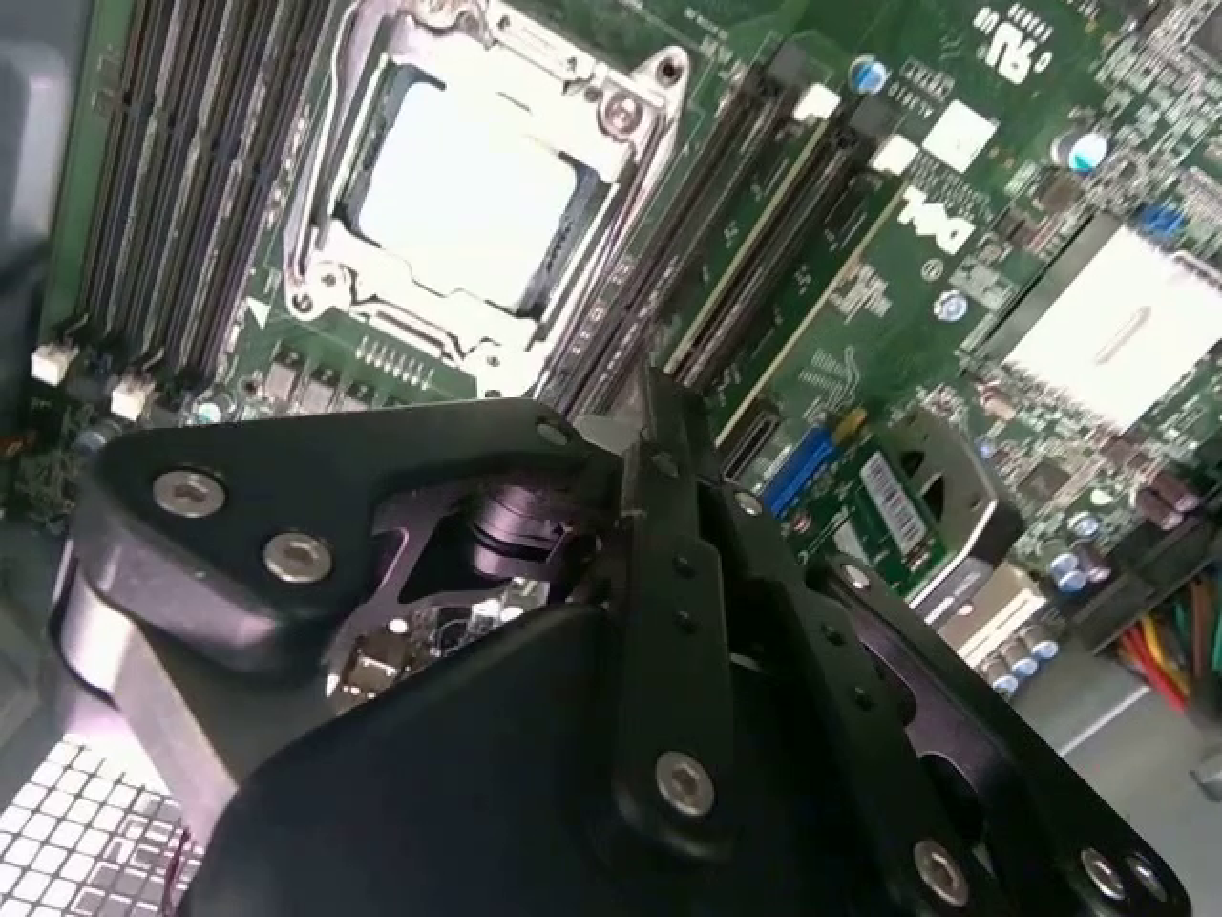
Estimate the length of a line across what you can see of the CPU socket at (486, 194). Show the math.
Real size ≈ 7.8 cm
Edges: (314, 145), (628, 235)
Apparent size = sqrt((628 - 314)^2 + (235 - 145)^2) = 327 px
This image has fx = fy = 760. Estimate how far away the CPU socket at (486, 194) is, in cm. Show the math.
Distance from the camera = focal length * real size / apparent size = 760 * 7.8 / 327 = 18.1 cm
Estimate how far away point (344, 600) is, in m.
0.071
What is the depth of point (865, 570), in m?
0.127
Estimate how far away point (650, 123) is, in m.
0.173
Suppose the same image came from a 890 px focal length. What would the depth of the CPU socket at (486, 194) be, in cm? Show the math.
Distance from the camera = focal length * real size / apparent size = 890 * 7.8 / 327 = 21.2 cm
